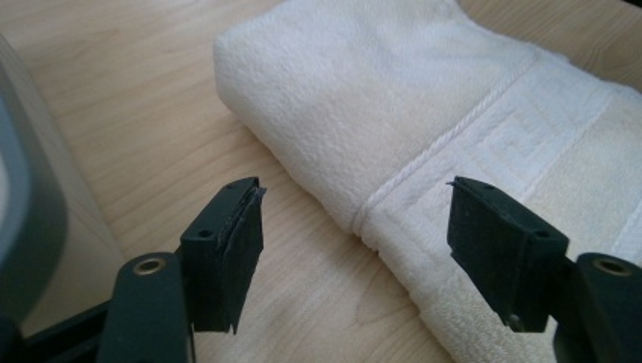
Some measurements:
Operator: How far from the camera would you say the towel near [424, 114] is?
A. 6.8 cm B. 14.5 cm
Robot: B. 14.5 cm
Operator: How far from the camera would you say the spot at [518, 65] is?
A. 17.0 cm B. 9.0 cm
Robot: A. 17.0 cm
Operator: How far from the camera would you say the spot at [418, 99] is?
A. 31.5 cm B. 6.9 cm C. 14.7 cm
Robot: C. 14.7 cm
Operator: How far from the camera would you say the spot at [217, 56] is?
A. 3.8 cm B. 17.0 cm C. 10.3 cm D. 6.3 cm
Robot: B. 17.0 cm
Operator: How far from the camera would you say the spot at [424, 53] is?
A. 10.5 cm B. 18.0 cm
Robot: B. 18.0 cm
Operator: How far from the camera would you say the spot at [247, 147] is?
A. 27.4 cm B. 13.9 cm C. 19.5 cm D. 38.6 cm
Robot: C. 19.5 cm
